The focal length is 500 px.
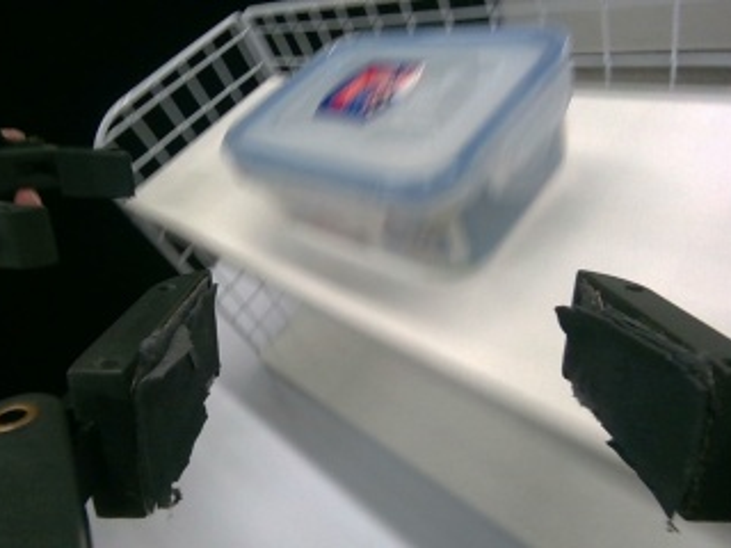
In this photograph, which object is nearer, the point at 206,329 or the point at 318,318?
the point at 206,329

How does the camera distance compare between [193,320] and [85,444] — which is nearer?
[85,444]

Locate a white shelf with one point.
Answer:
(723, 192)

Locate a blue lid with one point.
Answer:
[414, 126]

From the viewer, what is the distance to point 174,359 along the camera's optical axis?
7.9 cm

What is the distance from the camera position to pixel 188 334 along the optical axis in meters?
0.085

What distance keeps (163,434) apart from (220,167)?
1.047ft

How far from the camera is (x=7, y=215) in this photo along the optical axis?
0.163 metres

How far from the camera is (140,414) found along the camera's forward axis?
6.7 centimetres

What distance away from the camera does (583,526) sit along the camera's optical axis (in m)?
0.283

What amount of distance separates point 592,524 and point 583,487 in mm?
20

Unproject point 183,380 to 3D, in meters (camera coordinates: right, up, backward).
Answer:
(-0.031, -0.018, -0.083)

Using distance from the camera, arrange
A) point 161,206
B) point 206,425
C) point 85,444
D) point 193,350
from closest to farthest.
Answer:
point 85,444 → point 193,350 → point 161,206 → point 206,425

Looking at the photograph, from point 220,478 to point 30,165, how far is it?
289 millimetres

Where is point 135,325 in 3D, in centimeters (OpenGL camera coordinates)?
(-3.7, -0.8, -7.8)

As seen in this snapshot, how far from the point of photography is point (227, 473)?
0.411 m

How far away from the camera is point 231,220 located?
315 millimetres

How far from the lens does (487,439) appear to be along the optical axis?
334 millimetres
